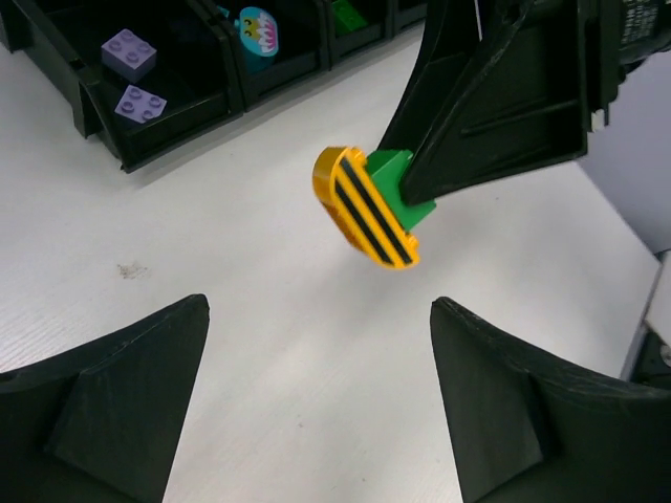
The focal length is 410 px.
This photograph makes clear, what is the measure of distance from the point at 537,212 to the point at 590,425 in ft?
1.832

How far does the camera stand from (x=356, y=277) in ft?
1.291

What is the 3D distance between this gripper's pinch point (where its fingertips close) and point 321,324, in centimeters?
21.5

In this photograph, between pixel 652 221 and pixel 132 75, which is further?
pixel 652 221

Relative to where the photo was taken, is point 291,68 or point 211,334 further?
point 291,68

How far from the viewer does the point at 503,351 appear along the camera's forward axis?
0.093 meters

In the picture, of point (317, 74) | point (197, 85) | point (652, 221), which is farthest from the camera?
point (652, 221)

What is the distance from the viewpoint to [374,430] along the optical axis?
34.8cm

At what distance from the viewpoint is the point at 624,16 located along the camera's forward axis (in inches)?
6.52

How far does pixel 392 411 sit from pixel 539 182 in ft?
1.333

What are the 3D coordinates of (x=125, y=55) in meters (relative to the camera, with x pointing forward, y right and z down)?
(0.345, -0.176, -0.173)

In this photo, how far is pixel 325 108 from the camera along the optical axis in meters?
0.454

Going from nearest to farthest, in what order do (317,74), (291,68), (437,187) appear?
(437,187) < (291,68) < (317,74)

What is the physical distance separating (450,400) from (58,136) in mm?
349

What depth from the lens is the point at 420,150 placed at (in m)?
0.173

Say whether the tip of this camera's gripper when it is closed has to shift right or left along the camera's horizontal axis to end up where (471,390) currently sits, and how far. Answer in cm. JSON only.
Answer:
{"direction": "right", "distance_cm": 4.2}

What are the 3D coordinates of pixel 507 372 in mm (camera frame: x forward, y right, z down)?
(84, 36, 24)

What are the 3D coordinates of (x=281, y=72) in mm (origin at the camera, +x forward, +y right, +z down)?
(391, -48, -177)

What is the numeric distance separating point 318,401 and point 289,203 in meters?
0.180

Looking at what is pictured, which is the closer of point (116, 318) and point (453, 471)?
point (116, 318)

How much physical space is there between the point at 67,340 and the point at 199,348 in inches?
7.54

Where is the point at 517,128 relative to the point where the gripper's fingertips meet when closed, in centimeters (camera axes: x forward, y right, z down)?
(2.7, 8.6, -7.3)

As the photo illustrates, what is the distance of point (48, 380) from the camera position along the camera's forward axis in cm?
7.2

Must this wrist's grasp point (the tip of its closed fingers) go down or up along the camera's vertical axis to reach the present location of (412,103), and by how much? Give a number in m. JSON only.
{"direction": "up", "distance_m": 0.094}

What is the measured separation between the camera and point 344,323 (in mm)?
371

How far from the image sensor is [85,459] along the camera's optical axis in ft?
0.252

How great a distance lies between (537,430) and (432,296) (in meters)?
0.360
